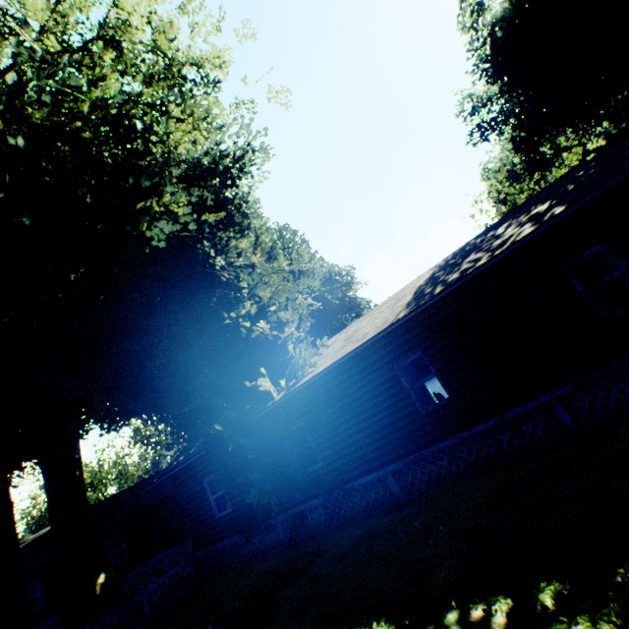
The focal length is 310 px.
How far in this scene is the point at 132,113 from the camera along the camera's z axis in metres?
9.16

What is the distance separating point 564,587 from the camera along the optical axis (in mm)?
3773

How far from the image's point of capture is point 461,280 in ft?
25.8

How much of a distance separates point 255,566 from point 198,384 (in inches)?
279

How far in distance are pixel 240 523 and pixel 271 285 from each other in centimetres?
923

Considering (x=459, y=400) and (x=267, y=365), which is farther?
(x=267, y=365)

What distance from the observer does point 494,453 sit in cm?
930

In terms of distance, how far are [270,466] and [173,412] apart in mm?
4316

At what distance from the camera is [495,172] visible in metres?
67.6

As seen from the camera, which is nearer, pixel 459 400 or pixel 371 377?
pixel 459 400

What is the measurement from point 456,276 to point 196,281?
9109mm

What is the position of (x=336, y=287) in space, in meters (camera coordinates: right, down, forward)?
(1.93, -2.36, 27.44)

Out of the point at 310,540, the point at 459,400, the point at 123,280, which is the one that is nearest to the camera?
the point at 459,400

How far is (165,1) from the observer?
14305mm

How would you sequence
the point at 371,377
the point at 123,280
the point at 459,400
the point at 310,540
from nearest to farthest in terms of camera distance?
the point at 459,400, the point at 371,377, the point at 310,540, the point at 123,280

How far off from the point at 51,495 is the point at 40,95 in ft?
45.5

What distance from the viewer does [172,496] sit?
2331cm

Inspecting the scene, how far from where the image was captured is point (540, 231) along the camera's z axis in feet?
23.2

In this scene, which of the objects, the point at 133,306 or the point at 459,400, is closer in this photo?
the point at 459,400

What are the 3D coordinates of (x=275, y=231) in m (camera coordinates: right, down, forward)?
(-2.73, -5.85, 22.14)

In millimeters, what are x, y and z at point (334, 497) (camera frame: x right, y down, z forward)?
(687, 6247, 10719)

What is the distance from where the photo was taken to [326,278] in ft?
87.9

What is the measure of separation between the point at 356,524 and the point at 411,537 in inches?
130
